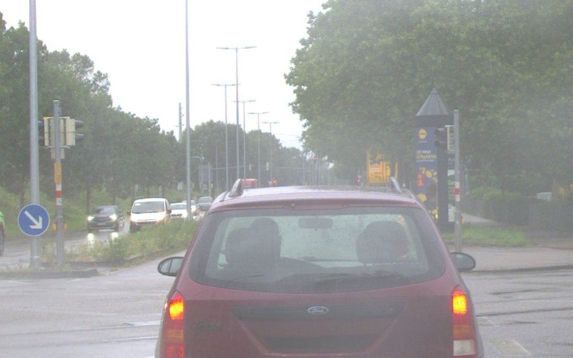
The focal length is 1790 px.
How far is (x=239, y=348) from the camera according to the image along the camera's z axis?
8176 mm

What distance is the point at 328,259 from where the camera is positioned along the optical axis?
820 centimetres

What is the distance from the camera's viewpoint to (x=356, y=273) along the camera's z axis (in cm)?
827

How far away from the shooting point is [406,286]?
821 cm

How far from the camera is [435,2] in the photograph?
7139cm

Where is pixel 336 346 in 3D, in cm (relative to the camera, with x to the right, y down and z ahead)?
(23, 76, 820)

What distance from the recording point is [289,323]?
8.14 meters

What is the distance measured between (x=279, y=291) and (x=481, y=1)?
208 feet

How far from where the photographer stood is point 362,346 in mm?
8171

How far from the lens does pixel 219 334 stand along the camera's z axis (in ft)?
26.9

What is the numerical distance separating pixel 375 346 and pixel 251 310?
0.59m

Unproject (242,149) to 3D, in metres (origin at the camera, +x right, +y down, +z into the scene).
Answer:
(-0.20, -0.13, 8.28)

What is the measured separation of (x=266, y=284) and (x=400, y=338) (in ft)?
2.25

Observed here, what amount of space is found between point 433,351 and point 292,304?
2.23 feet

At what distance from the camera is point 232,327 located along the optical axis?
26.8 feet

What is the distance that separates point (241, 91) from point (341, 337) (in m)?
1.21

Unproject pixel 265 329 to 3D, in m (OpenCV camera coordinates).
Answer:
(-0.09, 0.68, 8.17)
